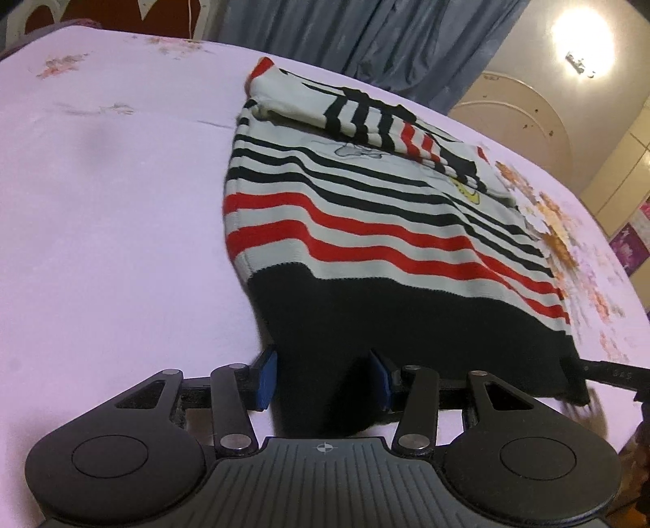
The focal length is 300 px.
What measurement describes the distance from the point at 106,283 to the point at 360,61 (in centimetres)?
175.4

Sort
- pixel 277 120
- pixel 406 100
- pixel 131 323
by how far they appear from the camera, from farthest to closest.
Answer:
pixel 406 100
pixel 277 120
pixel 131 323

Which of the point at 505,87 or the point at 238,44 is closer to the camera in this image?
the point at 238,44

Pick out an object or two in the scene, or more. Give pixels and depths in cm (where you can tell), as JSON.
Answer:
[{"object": "pink bedsheet", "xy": [101, 223], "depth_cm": 14.5}, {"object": "glaring lamp", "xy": [580, 37]}, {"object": "striped sweater", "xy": [366, 227]}]

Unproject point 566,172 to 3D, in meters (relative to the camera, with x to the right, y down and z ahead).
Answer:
(2.215, -0.997, 1.990)

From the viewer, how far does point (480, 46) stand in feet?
3.891

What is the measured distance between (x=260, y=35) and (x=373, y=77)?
2.245 feet

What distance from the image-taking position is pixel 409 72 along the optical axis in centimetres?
132.7

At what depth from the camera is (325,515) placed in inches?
1.65

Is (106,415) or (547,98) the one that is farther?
(547,98)

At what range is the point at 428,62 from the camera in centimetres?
124.8

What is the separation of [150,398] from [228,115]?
0.977 ft

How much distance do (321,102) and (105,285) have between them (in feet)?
1.218

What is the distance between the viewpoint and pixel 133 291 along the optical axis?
131 mm

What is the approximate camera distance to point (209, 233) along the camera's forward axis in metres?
0.174

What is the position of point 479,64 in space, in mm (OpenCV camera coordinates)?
(901, -1259, 1259)

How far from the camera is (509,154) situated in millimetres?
714

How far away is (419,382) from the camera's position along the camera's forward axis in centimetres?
9.1
